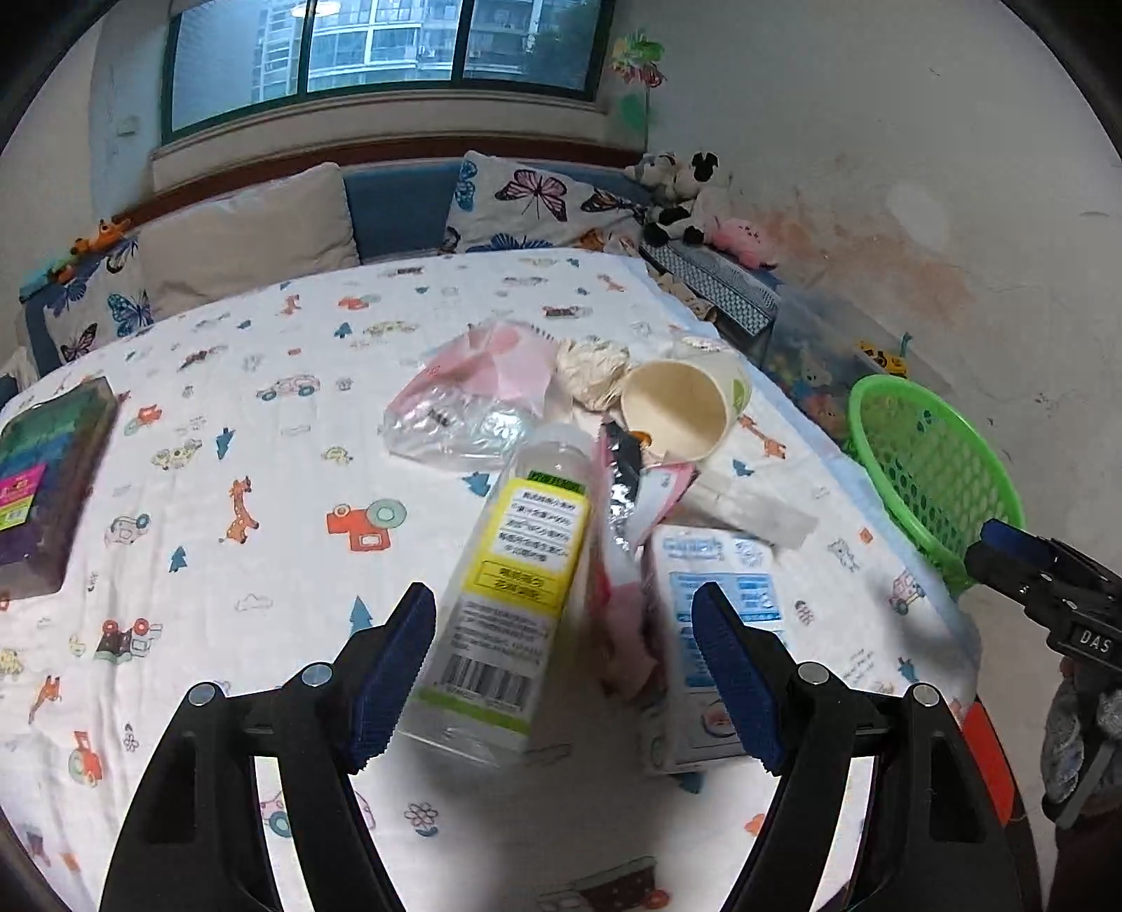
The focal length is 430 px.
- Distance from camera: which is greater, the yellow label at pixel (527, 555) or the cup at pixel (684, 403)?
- the cup
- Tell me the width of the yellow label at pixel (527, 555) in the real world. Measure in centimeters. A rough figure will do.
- 4 cm
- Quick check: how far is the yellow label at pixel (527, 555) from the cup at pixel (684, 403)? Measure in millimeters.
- 171 mm
